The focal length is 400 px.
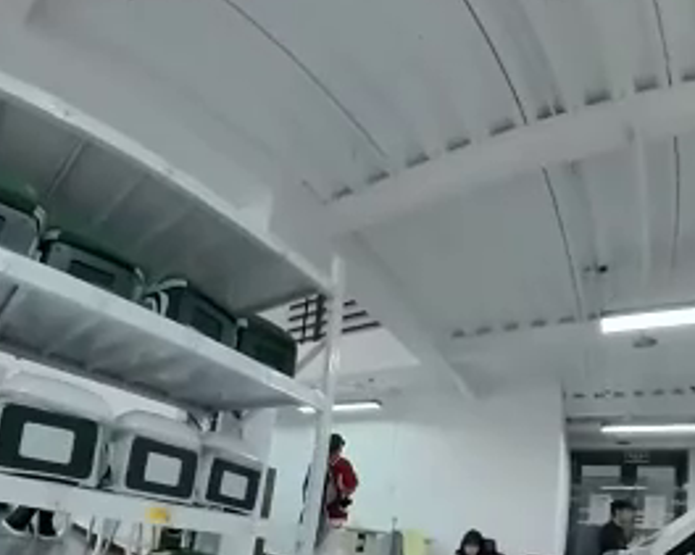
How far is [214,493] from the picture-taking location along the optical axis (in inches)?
42.55

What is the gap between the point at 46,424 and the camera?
25.22 inches

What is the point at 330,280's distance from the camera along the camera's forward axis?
1.562 metres

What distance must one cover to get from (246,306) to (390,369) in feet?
10.883

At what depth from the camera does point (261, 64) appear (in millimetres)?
1977

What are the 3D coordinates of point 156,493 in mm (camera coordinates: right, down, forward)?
(-476, 561, 860)

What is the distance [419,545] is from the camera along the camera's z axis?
2276 millimetres

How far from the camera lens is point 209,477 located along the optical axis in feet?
3.538

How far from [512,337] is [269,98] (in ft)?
10.166

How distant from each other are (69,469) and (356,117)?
215.1cm

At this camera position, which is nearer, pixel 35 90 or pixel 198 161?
pixel 35 90

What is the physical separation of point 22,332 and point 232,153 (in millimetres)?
1526

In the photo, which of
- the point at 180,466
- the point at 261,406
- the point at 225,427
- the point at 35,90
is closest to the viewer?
the point at 35,90

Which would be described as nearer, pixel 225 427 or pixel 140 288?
pixel 140 288

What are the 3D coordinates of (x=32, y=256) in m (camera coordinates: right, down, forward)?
(-0.691, -0.102, 0.749)

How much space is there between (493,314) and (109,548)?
4.321 metres

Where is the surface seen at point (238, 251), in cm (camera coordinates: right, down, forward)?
(-35.3, -9.8, 135.5)

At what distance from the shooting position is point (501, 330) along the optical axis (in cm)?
416.9

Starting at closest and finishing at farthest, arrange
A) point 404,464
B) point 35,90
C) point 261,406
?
point 35,90
point 261,406
point 404,464

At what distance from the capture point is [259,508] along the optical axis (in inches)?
48.54

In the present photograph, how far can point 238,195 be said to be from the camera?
228.5 cm

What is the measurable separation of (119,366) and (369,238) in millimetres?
2275

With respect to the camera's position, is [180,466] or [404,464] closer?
[180,466]
